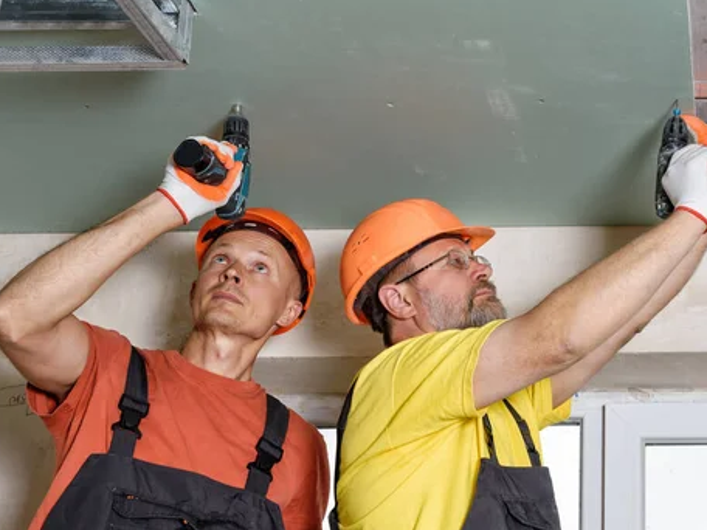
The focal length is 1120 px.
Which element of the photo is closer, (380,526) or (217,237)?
(380,526)

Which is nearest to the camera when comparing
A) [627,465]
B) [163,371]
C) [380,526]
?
[380,526]

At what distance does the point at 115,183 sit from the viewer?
2.48m

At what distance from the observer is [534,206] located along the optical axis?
8.31 feet

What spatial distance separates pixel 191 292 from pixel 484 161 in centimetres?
69

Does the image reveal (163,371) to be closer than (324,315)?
Yes

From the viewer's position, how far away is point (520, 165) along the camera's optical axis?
236 centimetres

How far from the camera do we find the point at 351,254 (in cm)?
225

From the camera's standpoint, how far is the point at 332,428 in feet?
9.08

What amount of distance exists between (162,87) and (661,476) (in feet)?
4.79

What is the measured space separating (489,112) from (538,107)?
10 centimetres

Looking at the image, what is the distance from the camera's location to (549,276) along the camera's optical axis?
258 centimetres

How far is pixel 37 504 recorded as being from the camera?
256 centimetres

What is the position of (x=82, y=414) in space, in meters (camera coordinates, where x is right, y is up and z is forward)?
(-0.48, -0.27, 2.02)

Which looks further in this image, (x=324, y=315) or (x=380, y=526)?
(x=324, y=315)

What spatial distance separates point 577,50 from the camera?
2.01 meters

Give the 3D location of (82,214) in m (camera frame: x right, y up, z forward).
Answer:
(-0.63, 0.12, 2.63)

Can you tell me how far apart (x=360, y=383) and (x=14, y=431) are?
1059 millimetres

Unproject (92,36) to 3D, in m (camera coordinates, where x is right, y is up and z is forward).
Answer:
(-0.46, 0.40, 1.99)

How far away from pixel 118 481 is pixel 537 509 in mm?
717

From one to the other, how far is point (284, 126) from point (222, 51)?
0.26m

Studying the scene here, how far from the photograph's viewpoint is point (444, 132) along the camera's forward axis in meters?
2.26

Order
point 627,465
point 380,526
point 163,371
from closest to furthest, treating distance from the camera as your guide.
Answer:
point 380,526, point 163,371, point 627,465
